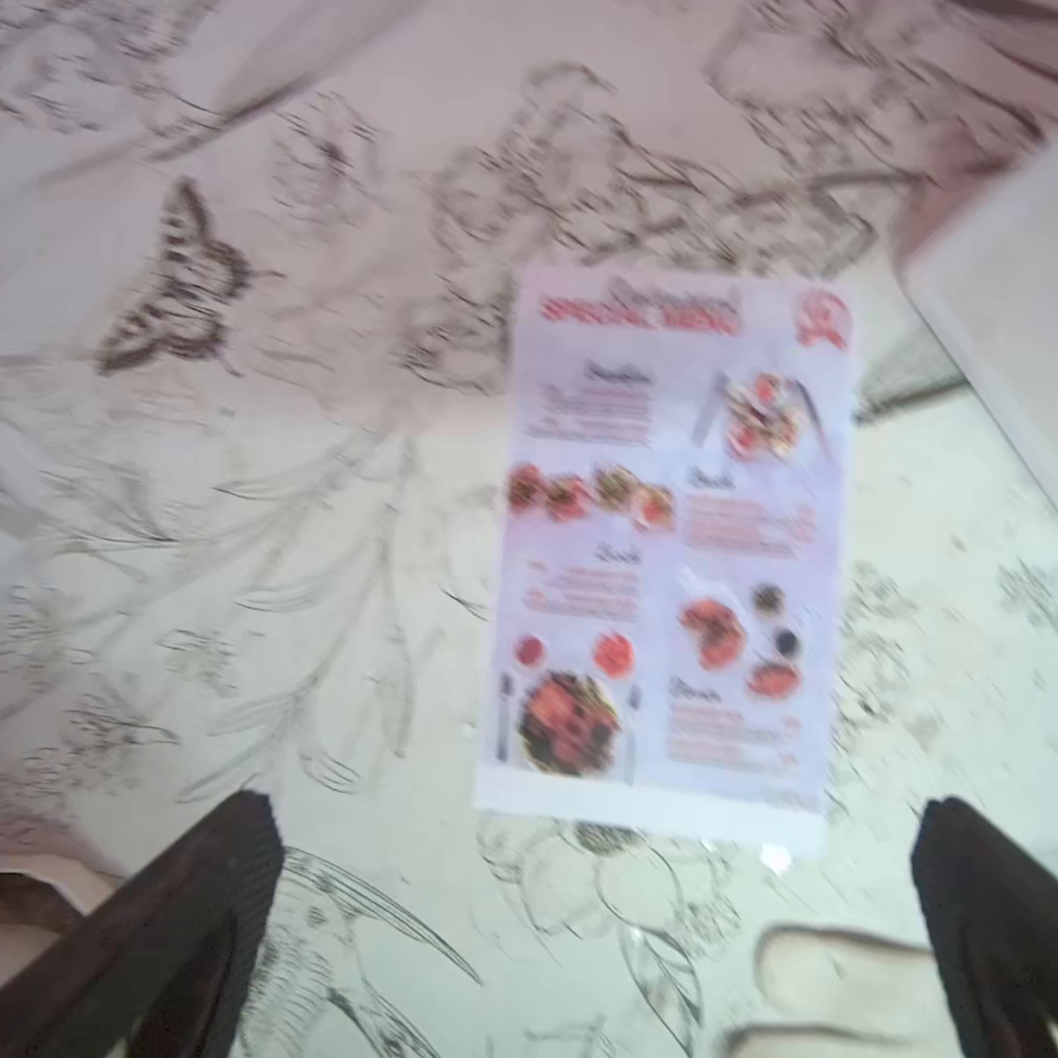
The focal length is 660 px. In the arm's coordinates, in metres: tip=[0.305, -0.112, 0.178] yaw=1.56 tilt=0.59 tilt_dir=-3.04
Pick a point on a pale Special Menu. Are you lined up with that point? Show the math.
Pale Special Menu: at (665, 601)
Where the gripper would land: (629, 648)
Offset right in the image: about 0.015 m
Offset up in the image: about 0.017 m
Image right, in the arm's axes = (cos(yaw), sin(yaw)) = (cos(1.56), sin(1.56)) = (0.011, 1.000)
Image up, in the arm's axes = (-sin(yaw), cos(yaw)) = (-1.000, 0.011)
Move = offset right * image right + offset up * image up = 0.015 * (0.011, 1.000) + 0.017 * (-1.000, 0.011) = (-0.017, 0.015) m
Target = tip + move = (0.305, -0.112) + (-0.017, 0.015) = (0.288, -0.097) m
Length of the move = sqrt((-0.017)^2 + 0.015^2) = 0.023 m
Lined up (within 0.02 m)? 0.023 >= 0.02, so no
